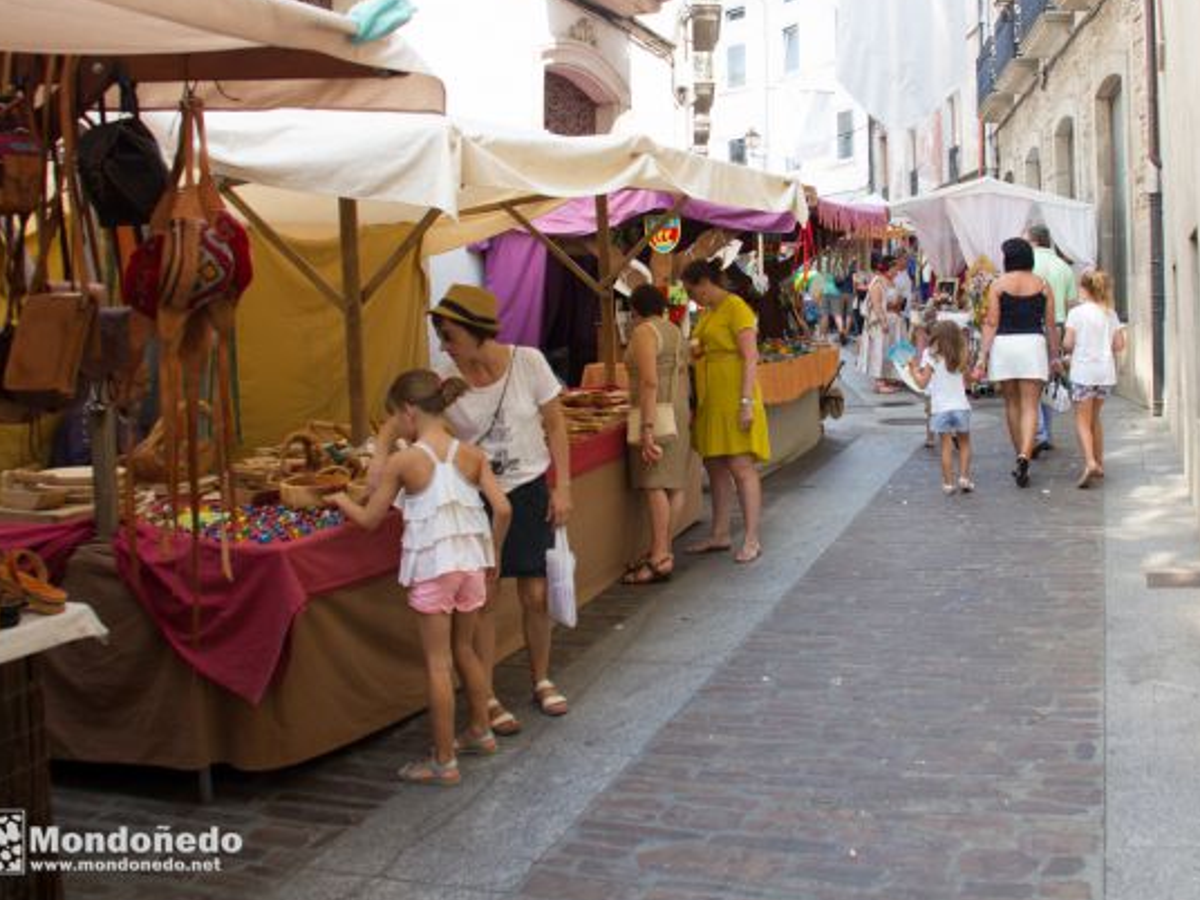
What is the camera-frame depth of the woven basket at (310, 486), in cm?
540.4
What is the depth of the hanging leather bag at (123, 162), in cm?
341.6
